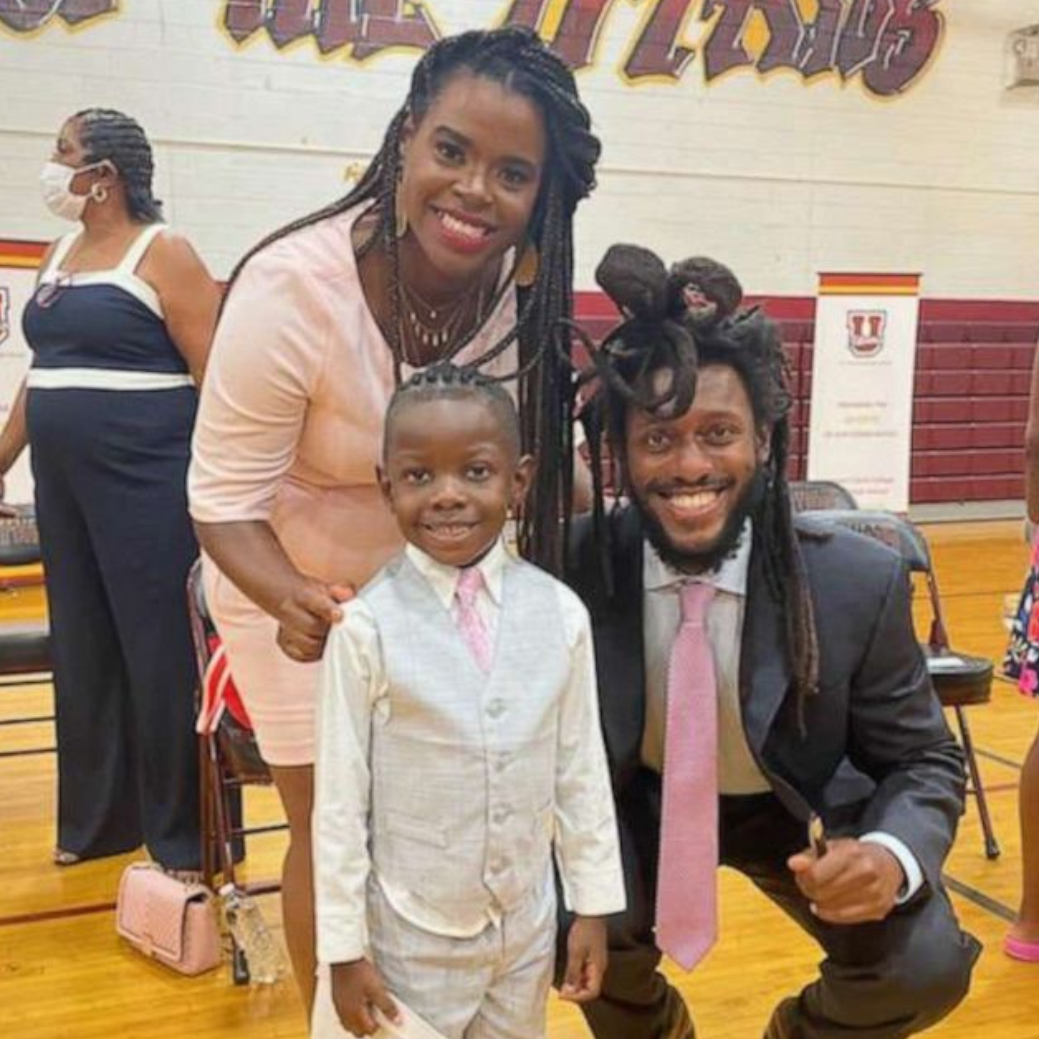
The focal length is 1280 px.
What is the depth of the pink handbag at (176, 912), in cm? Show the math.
Edge pixels: (126, 867), (218, 967)
Physical span ~ 28.9 cm
Span in the image = sqrt((218 - 126)**2 + (967 - 867)**2) = 136 px
Depth = focal length * physical span / span in the image = 1280 * 28.9 / 136 = 272.0 cm
